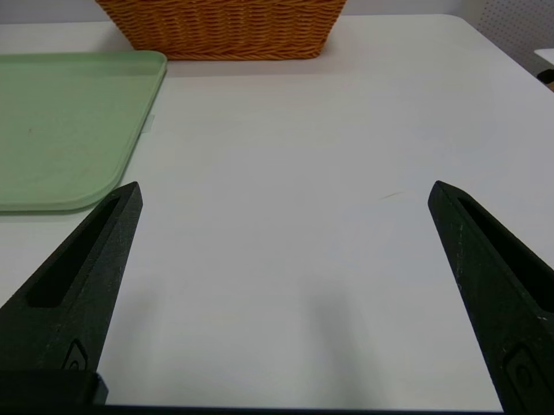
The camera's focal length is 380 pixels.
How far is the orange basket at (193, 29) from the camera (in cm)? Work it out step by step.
True size: about 23.2 cm
Edges: (120, 29), (330, 29)
Size in pixels = 330 - 120 = 210 px
Depth = focal length * true size / size in pixels = 380 * 23.2 / 210 = 42.0 cm
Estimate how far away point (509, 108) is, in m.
0.354
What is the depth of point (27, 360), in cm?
6.5
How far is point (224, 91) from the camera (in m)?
0.393
